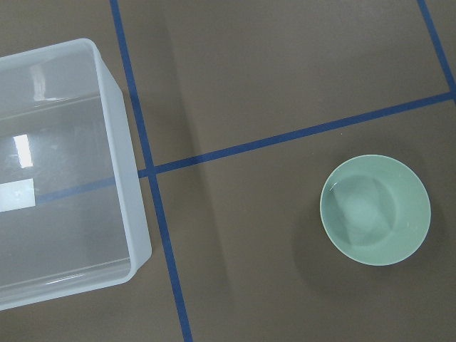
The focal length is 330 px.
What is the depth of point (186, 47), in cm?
43.2
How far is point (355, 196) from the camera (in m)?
0.400
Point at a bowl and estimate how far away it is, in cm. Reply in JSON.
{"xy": [375, 209], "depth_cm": 39.7}
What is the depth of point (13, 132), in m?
0.419
